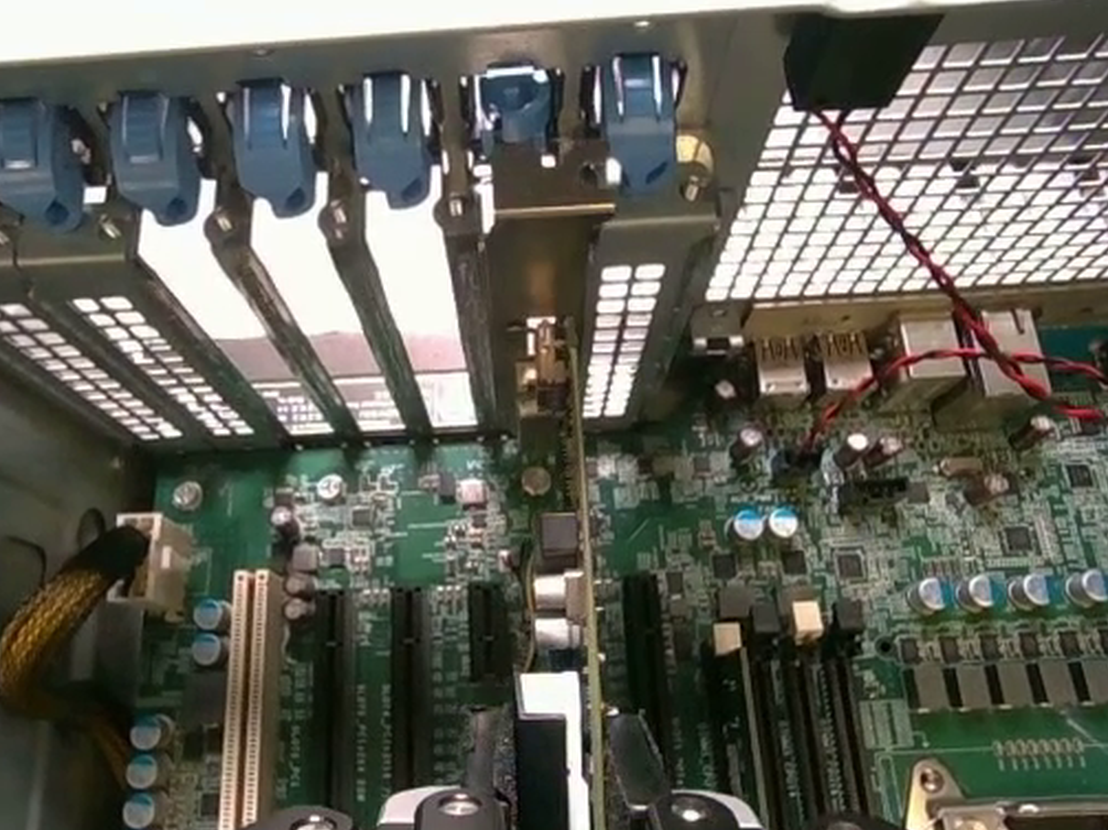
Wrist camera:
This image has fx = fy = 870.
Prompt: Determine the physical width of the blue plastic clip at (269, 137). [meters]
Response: ~0.013 meters

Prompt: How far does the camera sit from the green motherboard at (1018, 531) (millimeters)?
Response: ~232 millimeters

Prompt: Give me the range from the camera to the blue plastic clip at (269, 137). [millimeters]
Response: ~140 millimeters

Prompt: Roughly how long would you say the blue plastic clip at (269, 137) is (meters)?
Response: ~0.022 meters

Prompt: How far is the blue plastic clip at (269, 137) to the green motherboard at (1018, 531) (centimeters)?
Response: ~21.5 centimeters

